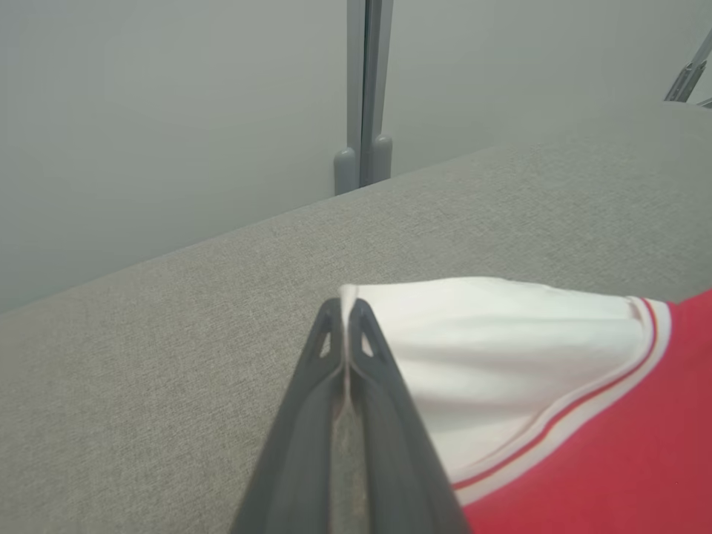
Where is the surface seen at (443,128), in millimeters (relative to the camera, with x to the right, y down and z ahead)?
(162, -256, 690)

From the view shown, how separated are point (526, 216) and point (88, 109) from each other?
17.58 inches

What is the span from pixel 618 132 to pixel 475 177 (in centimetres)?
21.4

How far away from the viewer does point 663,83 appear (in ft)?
2.860

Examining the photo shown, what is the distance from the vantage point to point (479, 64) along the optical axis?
0.632 meters

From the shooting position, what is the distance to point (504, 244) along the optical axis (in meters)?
0.262

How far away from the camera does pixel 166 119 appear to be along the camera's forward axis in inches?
16.93

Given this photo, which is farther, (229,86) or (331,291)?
(229,86)

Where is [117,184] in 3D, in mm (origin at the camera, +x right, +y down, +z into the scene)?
(-293, -102, 444)

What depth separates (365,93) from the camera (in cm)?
56.6

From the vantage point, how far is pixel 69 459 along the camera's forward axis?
0.524 feet

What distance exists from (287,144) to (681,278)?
0.475m

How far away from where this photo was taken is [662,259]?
0.252 metres

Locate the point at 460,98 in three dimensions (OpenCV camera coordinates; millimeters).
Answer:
(186, -301, 662)

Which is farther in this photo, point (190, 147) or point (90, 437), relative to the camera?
point (190, 147)

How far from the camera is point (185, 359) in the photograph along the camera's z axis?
0.198 metres

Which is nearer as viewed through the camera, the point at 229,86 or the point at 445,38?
the point at 229,86

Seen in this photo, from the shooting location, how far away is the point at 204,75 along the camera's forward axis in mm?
424

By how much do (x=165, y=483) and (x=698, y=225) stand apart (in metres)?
0.399

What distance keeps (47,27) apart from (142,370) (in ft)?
1.144

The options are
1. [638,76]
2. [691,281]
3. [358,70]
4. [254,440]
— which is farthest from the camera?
[638,76]

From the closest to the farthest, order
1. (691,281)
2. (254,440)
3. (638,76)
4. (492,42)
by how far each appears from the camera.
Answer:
(254,440) → (691,281) → (492,42) → (638,76)

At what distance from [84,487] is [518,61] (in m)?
0.817
